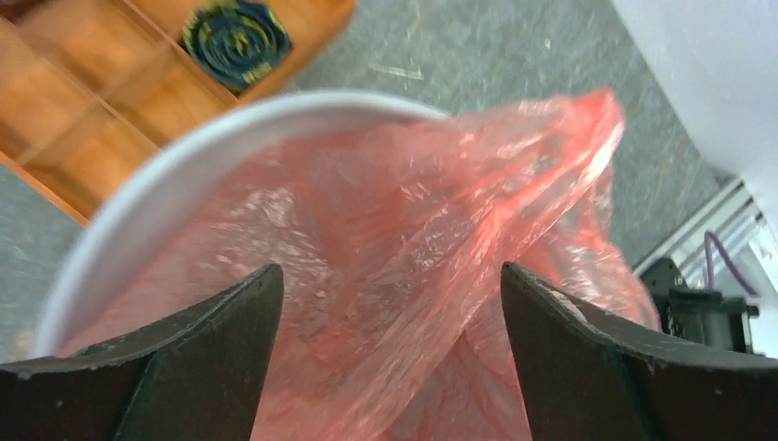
Would you say the orange tray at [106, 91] is less than 160 mm from the gripper's fingertips?
[A] Yes [B] No
B
would 52 mm of forward travel leave the gripper short of the trash bag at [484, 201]
[A] Yes [B] No
B
Relative to where the hand is now, is the trash bag left or right?
[A] right [B] left
A
